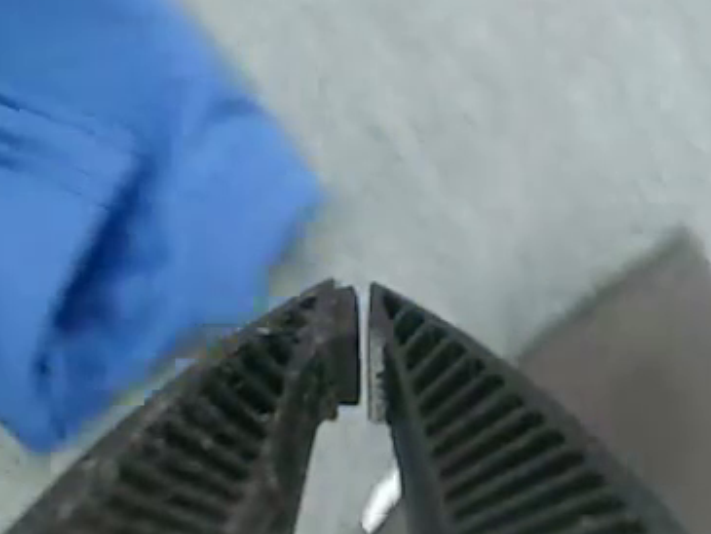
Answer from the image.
Q1. how far away is the surface at (626, 193) from the camera in this shot
Measure in metres. Number only.
A1. 0.332

Q2. Guess how far the surface at (6, 396) is from the lens. Measure in metres. Number only.
A2. 0.257

Q3. Hey, which is nearer the camera, the surface at (219, 453) or the surface at (242, 133)?
A3. surface at (219, 453)

